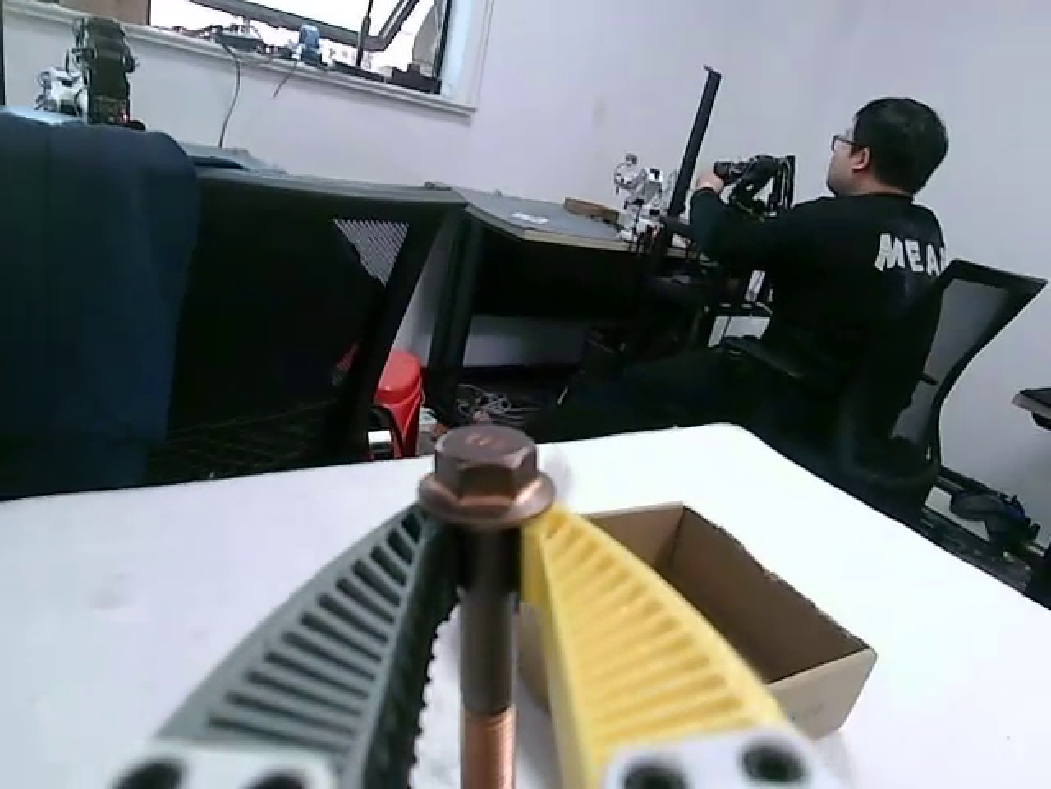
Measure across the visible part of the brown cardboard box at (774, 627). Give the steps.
True span: about 14.9 cm
Endpoints: (656, 509), (853, 706)
Span in pixels = sqrt((853 - 656)^2 + (706 - 509)^2) = 279 px
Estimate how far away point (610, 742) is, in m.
0.080
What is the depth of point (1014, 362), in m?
2.155
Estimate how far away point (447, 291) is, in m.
1.937
